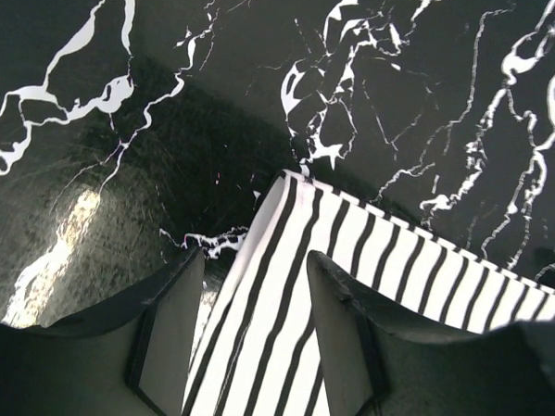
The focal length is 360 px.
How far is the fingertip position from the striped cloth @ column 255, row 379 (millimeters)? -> 96
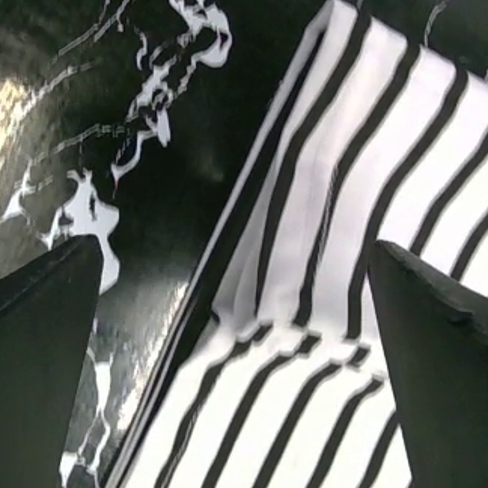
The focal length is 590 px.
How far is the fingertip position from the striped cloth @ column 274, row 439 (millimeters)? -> 92
